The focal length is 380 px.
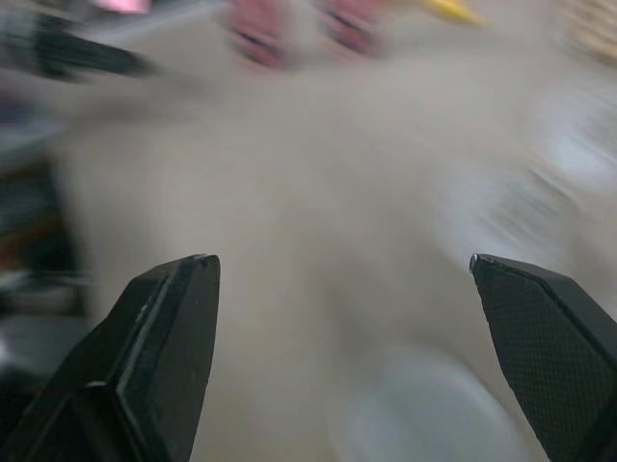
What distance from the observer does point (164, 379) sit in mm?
61

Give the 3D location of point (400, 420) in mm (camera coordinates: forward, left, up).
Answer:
(152, -36, -76)

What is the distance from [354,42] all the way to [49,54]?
303 mm

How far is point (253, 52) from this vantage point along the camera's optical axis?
439 mm

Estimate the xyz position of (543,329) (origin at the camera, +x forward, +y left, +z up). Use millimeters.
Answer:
(72, -44, -19)

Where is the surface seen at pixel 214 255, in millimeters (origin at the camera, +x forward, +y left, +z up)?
(97, 24, -6)

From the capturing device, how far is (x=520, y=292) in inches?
3.15

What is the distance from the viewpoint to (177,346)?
0.066m

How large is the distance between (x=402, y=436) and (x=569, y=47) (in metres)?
0.412

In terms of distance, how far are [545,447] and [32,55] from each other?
445 mm

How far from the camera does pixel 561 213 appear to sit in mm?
216

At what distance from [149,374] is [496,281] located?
7.6cm

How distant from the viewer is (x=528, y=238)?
0.677ft

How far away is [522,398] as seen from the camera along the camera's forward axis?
79 millimetres

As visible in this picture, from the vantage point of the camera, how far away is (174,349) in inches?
2.57

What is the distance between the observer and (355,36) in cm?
42.0
